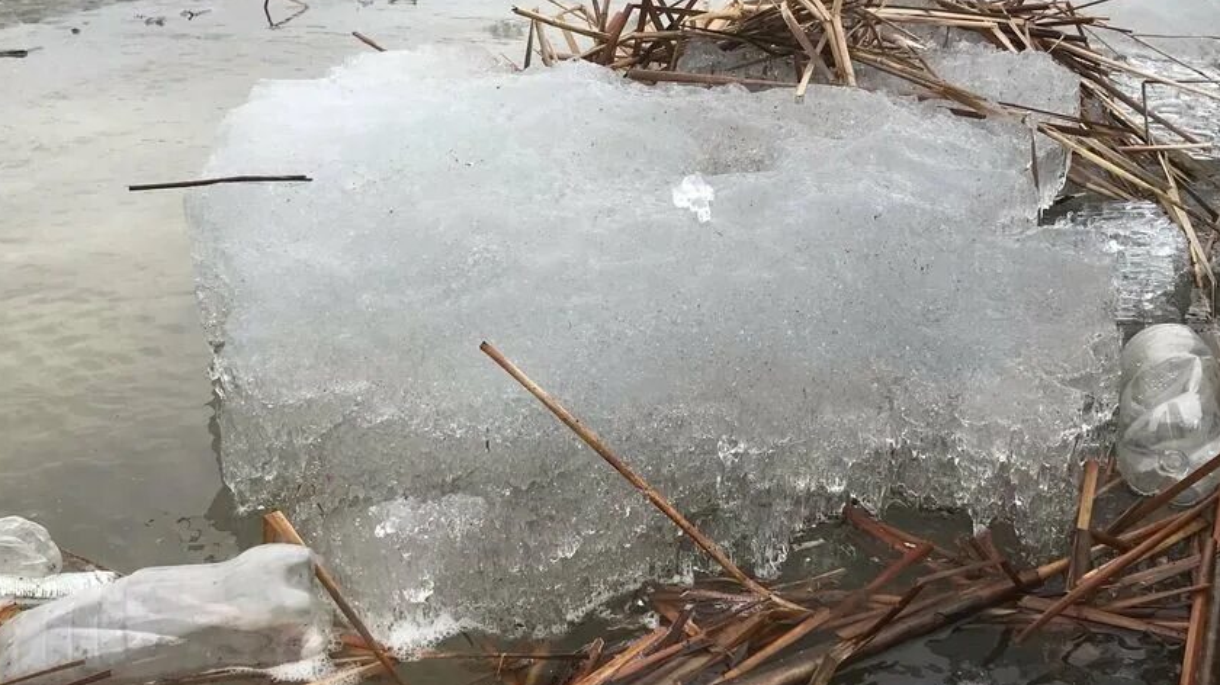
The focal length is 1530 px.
Prompt: Looking at this photo, what's the depth of the ice crust on water seen at (626, 324)?
Response: 1.44 meters

Prompt: how long the ice crust on water seen at (626, 324) in real life
Response: 0.86 meters

Prompt: How wide must the gripper open to fit around the broken reed stick seen at (629, 475)?
Response: 0.01 meters

